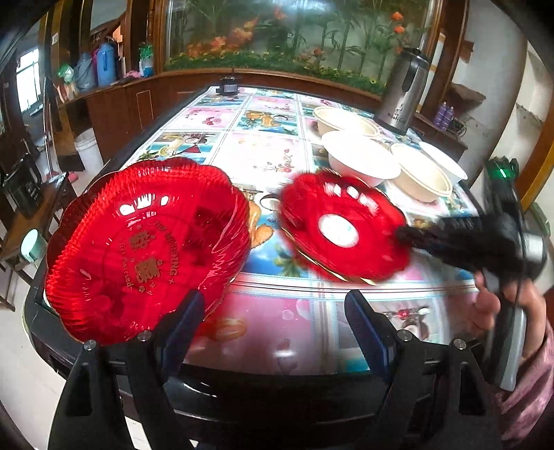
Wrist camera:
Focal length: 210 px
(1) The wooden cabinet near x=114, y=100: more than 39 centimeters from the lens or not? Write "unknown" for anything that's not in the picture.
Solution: Yes
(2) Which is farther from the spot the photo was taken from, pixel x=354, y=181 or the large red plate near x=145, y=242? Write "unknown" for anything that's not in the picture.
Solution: The farther one is pixel x=354, y=181.
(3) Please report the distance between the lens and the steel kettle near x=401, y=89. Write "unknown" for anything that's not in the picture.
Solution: Around 44.0 centimeters.
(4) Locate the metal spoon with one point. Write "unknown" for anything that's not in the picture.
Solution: unknown
